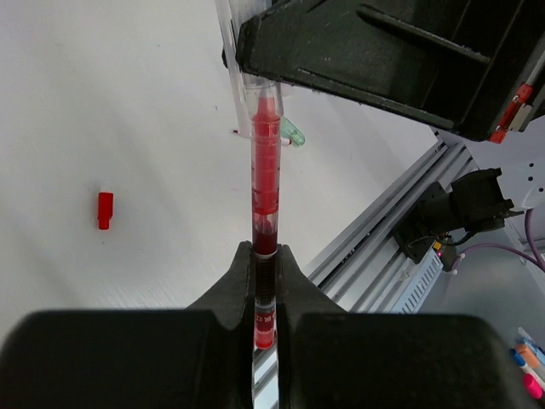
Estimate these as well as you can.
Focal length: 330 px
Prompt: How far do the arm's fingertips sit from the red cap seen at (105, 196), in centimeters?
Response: 22.0

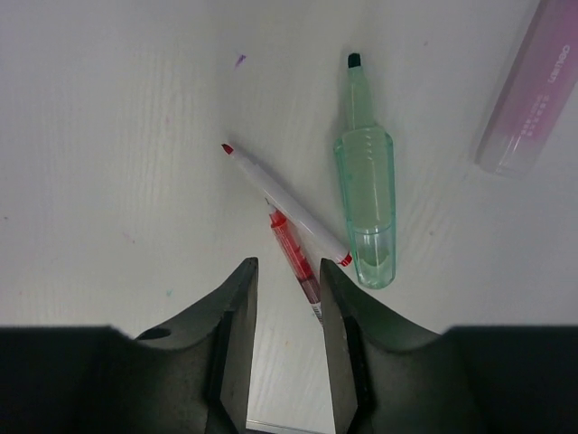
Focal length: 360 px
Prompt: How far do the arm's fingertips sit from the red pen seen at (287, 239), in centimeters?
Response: 3.7

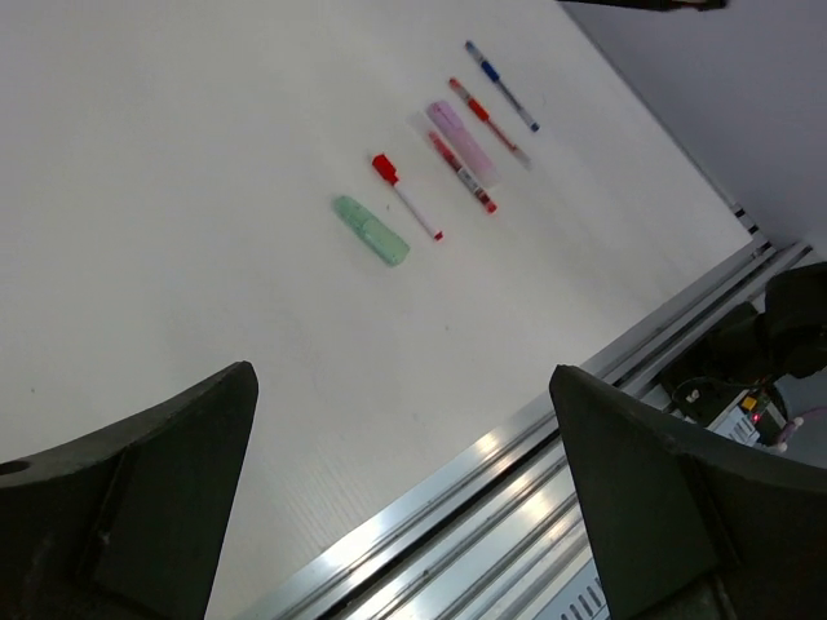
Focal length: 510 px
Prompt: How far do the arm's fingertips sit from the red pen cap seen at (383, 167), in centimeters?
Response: 39.5

